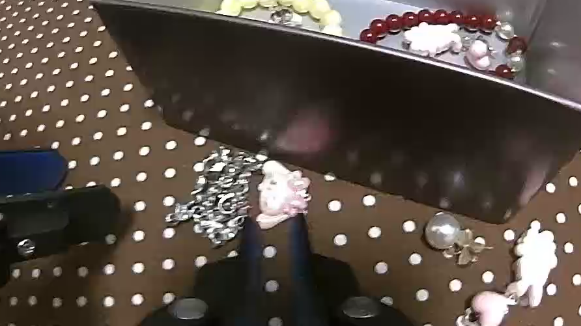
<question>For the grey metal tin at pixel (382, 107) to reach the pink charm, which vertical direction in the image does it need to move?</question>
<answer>down</answer>
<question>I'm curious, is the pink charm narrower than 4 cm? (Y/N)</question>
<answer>Y</answer>
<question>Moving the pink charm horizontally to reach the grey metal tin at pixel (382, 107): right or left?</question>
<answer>right</answer>
